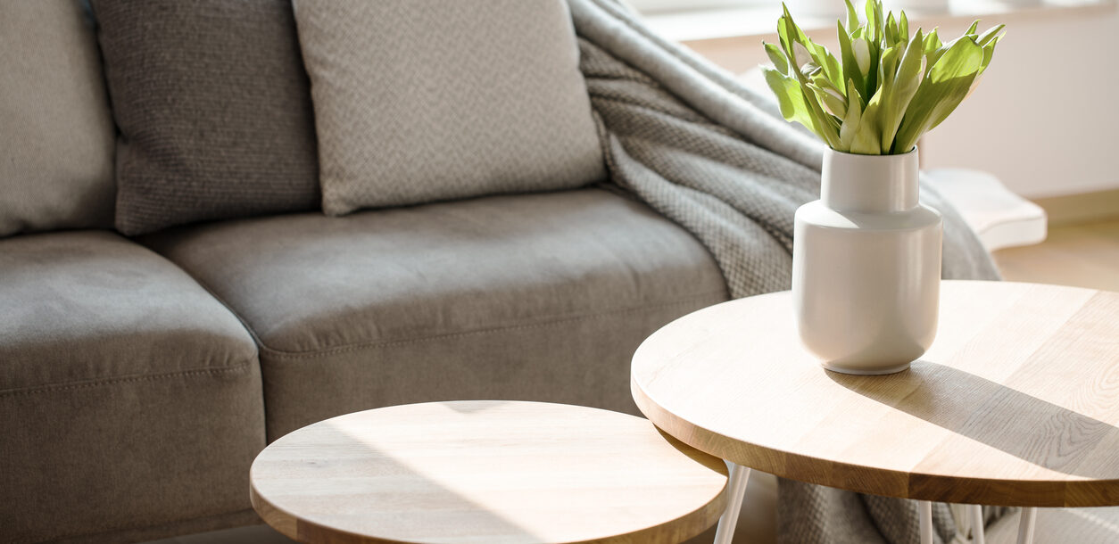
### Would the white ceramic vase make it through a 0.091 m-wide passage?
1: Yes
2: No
2

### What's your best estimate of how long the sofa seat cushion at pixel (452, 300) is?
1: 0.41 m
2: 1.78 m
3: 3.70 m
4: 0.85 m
4

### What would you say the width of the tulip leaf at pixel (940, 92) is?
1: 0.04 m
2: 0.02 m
1

